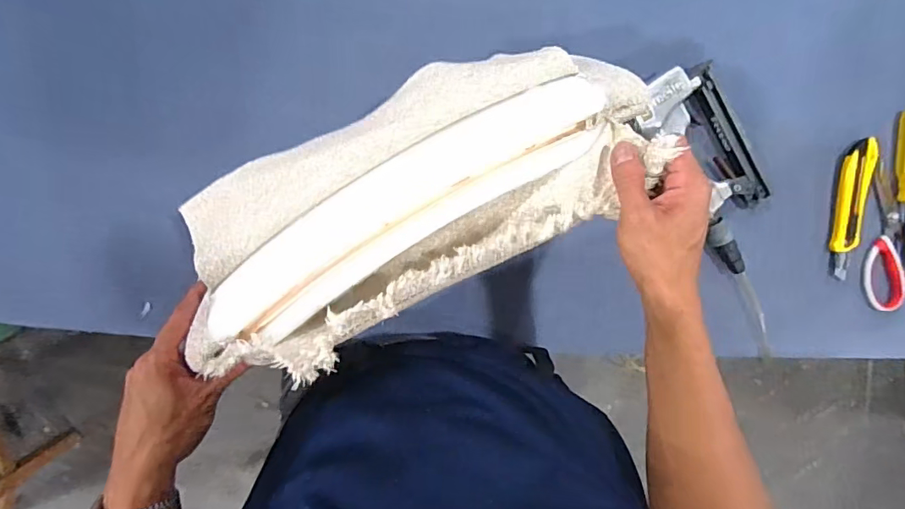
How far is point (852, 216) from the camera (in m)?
0.599
